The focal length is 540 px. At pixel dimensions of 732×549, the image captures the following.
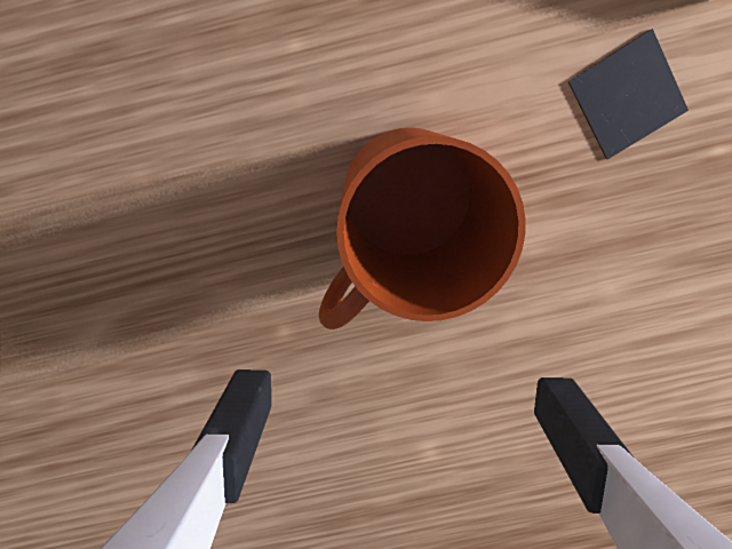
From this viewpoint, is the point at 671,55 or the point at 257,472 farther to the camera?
the point at 257,472

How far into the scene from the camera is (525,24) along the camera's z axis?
0.998 feet

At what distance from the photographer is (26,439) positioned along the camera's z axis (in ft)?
1.237

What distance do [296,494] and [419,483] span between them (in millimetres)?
89

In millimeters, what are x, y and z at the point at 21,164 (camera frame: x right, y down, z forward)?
(-205, -66, 322)

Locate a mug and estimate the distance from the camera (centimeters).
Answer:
(423, 229), 33.3 centimeters

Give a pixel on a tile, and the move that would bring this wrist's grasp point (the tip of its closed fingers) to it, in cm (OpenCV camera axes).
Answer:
(628, 94), offset (14.3, -13.2, 18.7)

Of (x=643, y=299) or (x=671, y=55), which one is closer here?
(x=671, y=55)

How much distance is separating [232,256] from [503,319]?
18.0cm

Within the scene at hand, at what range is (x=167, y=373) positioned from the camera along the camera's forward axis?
364 millimetres

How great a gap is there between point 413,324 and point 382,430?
8.2cm

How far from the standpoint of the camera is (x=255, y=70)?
1.014 ft

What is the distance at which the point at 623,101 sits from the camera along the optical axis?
0.314 m

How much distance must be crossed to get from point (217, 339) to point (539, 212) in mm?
222

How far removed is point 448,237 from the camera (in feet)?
1.100

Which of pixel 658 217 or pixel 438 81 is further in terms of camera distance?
pixel 658 217

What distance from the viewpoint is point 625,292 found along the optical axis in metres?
0.352

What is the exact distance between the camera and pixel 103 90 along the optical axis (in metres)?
0.311

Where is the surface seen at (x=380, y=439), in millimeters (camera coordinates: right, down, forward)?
(10, 117, 381)
